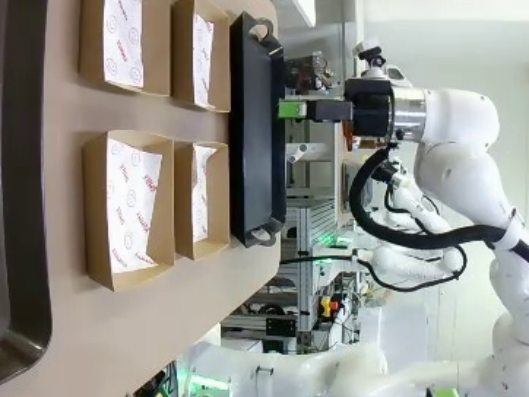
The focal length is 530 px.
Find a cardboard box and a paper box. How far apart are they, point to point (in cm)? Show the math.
Cardboard box: pixel (192, 6), depth: about 60.6 cm
Paper box: pixel (110, 196), depth: about 49.1 cm
Difference across the image: about 24.9 cm
Depth difference = 60.6 - 49.1 = 11.5 cm
Straight-line distance = sqrt(difference across the image^2 + depth difference^2) = sqrt(24.9^2 + 11.5^2) = 27.4 cm
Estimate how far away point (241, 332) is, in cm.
272.3
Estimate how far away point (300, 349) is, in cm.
272.9
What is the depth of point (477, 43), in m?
4.333
